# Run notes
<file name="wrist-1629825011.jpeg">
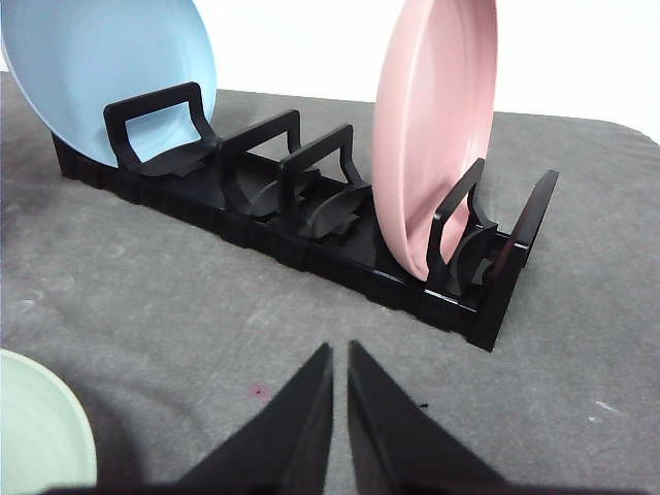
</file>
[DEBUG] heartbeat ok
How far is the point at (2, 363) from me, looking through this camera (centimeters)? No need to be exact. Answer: Looks like 23 centimetres.
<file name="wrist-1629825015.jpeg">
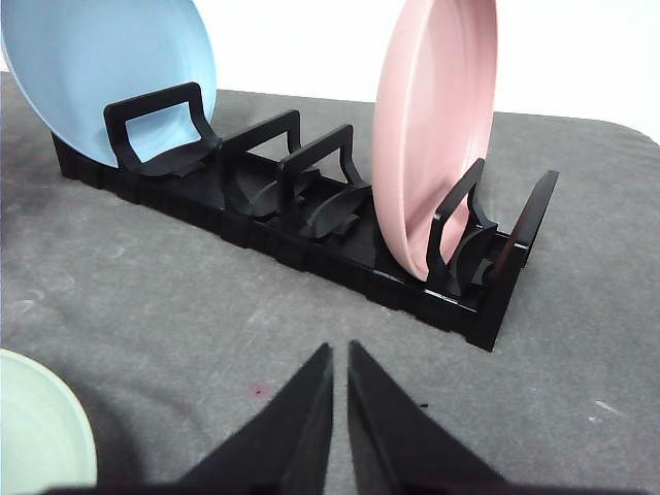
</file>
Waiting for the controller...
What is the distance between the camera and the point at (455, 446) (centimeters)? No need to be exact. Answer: Close to 8 centimetres.
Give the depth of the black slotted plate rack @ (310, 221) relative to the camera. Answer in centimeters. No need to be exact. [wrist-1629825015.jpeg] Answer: 35 centimetres.
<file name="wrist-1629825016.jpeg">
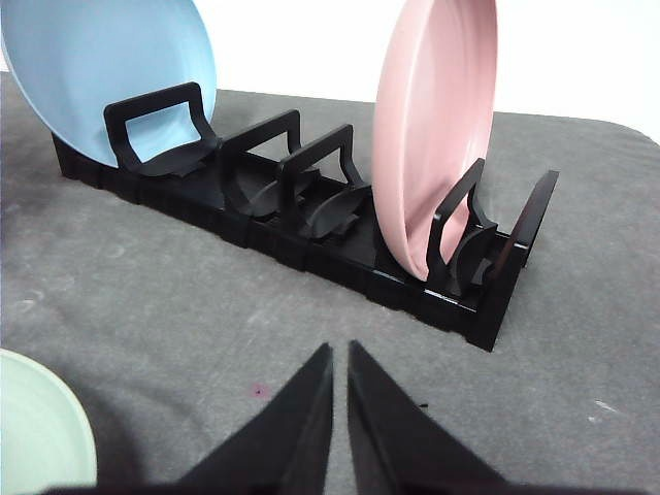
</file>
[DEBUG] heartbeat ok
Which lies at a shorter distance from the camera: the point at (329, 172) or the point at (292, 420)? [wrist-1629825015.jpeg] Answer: Pretty sure it's the point at (292, 420).
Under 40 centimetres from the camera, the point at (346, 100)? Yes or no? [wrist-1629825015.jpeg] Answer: No
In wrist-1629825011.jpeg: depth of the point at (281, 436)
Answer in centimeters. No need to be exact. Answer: It's roughly 8 centimetres from the lens.
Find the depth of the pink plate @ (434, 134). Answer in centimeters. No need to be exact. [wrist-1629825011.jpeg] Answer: Its depth is about 35 centimetres.
